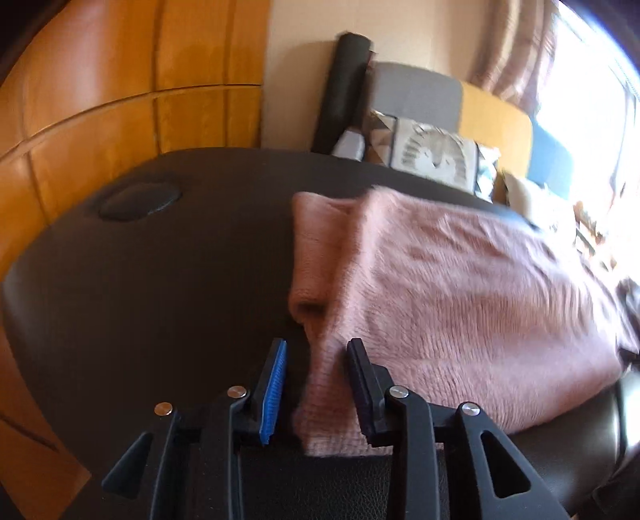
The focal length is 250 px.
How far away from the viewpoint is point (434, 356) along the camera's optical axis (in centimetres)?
12.1

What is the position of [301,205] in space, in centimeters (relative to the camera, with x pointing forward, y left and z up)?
(22.1, 1.1, 6.8)

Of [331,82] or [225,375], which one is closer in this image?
[225,375]

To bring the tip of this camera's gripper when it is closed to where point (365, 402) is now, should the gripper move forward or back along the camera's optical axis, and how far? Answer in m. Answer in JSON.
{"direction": "back", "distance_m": 0.058}

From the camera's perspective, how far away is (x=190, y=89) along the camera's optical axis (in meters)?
0.515

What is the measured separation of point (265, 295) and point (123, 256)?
17.9 centimetres

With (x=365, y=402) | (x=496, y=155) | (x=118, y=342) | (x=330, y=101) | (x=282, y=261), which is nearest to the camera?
(x=365, y=402)

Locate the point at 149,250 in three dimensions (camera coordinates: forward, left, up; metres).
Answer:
(0.225, 0.176, 0.032)

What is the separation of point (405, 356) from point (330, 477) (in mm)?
77

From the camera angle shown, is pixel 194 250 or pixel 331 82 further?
pixel 331 82

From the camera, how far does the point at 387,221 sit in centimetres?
20.5

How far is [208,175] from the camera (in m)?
0.372

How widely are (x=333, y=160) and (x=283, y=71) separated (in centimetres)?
86.8

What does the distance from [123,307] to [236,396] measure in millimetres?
172

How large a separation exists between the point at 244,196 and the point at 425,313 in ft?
0.894

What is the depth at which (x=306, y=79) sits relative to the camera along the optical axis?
87.0 cm

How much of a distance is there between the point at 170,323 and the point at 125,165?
524 mm

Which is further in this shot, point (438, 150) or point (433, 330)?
point (438, 150)

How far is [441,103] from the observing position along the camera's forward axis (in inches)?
26.22

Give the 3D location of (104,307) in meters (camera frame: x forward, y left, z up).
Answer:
(0.167, 0.191, -0.025)

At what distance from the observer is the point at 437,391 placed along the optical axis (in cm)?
10.5

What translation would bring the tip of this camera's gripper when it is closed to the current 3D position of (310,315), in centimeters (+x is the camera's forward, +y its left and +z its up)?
(2.3, 0.2, 1.3)

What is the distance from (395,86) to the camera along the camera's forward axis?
68.0 cm

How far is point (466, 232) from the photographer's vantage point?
0.202m

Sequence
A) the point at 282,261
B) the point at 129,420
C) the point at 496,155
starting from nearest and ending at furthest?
the point at 129,420 < the point at 282,261 < the point at 496,155

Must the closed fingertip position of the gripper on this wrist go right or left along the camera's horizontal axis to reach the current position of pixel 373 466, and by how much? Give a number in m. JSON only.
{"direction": "right", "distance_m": 0.033}

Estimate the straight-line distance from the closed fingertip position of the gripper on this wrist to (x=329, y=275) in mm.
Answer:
50
